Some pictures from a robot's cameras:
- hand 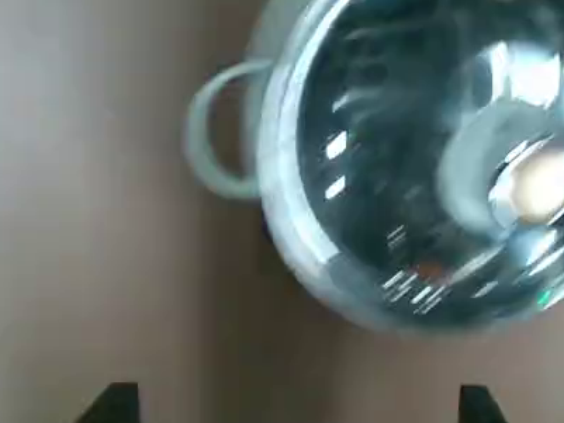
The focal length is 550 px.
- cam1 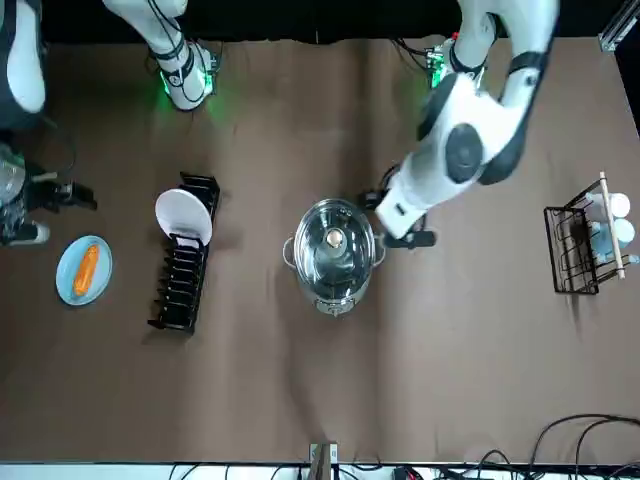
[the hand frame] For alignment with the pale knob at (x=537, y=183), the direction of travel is right.
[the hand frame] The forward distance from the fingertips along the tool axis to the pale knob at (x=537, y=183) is 0.12 m.
